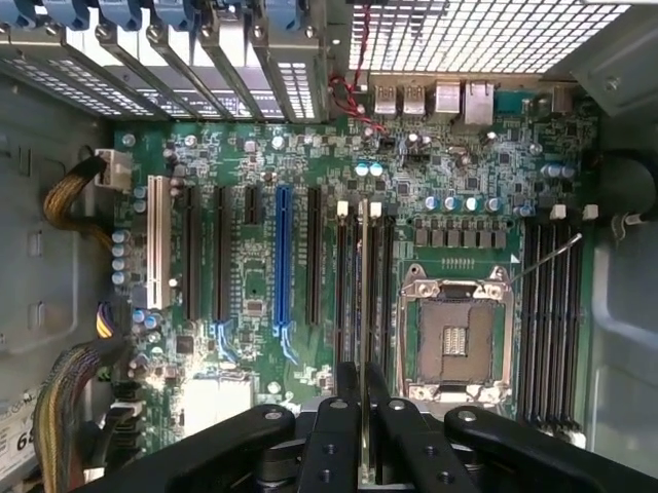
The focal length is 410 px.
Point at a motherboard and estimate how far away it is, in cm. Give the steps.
Pixel: (248, 223)
Edges: (115, 287), (590, 252)
Size in pixels = √((590 − 115)² + (287 − 252)²) = 476 px
True size ≈ 32.0 cm
Depth = focal length × true size ÷ size in pixels = 410 × 32.0 ÷ 476 = 27.6 cm
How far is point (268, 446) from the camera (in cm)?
9.3
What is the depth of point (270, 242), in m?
0.27
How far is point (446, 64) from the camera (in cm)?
21.7
